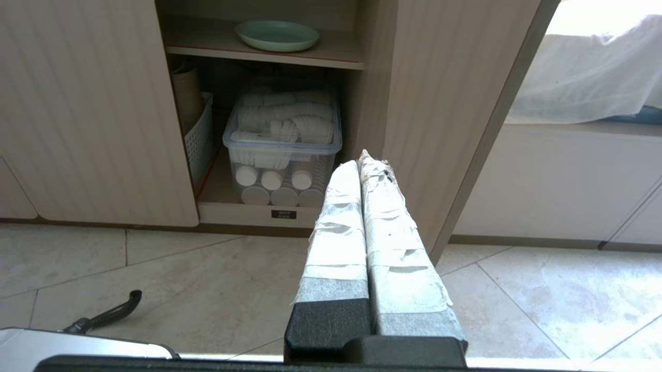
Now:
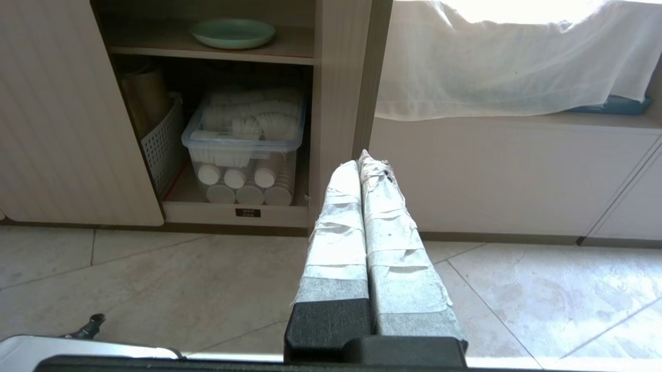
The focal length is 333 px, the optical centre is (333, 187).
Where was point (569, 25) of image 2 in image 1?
[610, 37]
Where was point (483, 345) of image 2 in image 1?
[520, 347]
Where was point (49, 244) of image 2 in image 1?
[82, 244]
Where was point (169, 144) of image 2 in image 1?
[201, 145]
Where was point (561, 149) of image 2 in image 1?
[594, 156]
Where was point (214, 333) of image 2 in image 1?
[257, 334]
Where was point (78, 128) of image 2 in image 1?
[126, 127]
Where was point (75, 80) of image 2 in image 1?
[129, 80]
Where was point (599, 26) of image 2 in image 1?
[639, 39]
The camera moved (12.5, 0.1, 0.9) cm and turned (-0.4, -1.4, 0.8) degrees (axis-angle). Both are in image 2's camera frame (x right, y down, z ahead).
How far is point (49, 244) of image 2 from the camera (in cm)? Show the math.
In image 1: (82, 244)
Lens distortion: small
Without the rotation = (82, 244) rotated by (0.4, 1.4, -0.8) degrees = (96, 244)
Disparity in x = 96 - 49 = 47 px
Pixels from centre = 96 - 333 = -237 px
Depth = (focal length * move right - pixels from centre * move ahead) / disparity = (333 * 12.5 - (-237) * 0.9) / 47 = (4162.5 - (-213.3)) / 47 = 4375.8 / 47 = 93.1 cm
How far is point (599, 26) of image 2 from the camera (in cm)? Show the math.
In image 1: (639, 39)
Lens distortion: small
Without the rotation = (639, 39) rotated by (0.4, 1.4, -0.8) degrees = (653, 28)
Disparity in x = 653 - 599 = 54 px
Pixels from centre = 653 - 333 = 320 px
Depth = (focal length * move right - pixels from centre * move ahead) / disparity = (333 * 12.5 - 320 * 0.9) / 54 = (4162.5 - 288) / 54 = 3874.5 / 54 = 71.8 cm
